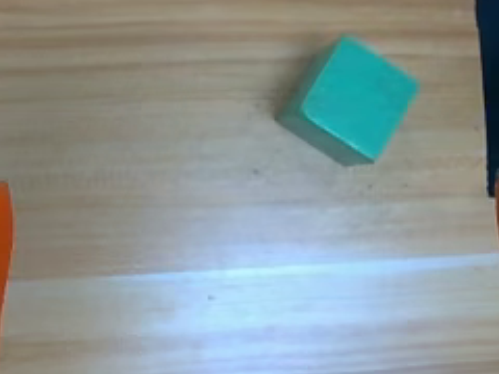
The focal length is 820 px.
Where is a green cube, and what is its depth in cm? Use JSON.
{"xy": [350, 100], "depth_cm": 34.5}
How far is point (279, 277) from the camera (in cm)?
37.9
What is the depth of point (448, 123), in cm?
39.3
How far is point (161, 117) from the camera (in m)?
0.38
